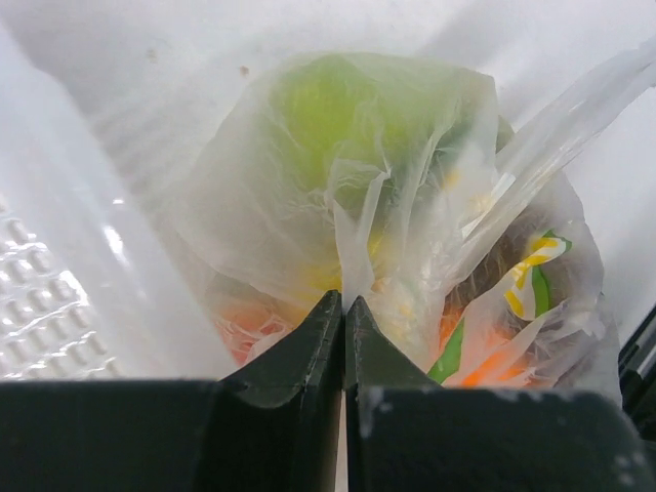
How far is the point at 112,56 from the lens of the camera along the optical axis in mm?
225

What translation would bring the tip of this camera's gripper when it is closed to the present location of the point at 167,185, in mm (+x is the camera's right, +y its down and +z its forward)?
(-88, -50, 86)

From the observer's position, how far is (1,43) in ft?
0.695

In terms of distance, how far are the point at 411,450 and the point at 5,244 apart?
9.39 inches

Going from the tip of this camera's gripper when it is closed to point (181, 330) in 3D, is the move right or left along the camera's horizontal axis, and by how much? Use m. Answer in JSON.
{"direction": "left", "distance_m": 0.082}

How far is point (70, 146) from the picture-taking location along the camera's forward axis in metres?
0.222

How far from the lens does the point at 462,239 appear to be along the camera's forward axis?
0.165 m

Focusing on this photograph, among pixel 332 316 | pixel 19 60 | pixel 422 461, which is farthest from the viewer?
pixel 19 60

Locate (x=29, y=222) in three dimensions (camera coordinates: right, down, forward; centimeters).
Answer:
(-13.8, -1.1, 21.5)

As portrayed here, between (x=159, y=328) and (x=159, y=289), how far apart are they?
0.066 feet

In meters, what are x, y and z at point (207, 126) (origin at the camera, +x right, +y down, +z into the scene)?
(-0.063, -0.063, 0.240)

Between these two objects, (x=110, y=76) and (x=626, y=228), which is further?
(x=626, y=228)

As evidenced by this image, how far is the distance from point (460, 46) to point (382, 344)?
0.255 m

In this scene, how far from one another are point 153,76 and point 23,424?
0.232 metres

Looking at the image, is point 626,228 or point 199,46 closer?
point 199,46

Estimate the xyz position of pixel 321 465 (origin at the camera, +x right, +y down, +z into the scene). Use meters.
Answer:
(-0.001, 0.043, 0.086)

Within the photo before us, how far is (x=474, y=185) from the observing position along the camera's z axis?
0.171 m

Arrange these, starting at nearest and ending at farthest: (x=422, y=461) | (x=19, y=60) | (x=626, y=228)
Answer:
(x=422, y=461) → (x=19, y=60) → (x=626, y=228)

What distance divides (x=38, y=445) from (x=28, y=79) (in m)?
0.237

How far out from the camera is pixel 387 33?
0.885 feet

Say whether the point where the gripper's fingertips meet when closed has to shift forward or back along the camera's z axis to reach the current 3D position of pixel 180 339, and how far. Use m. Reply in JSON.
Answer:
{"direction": "forward", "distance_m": 0.089}

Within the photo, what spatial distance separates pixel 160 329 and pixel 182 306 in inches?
0.61

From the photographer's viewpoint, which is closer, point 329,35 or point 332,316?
point 332,316

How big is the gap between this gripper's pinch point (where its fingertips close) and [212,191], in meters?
0.110

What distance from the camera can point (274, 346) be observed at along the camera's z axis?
0.096 metres

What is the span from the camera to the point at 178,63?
0.235 m

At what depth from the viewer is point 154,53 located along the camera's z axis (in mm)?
231
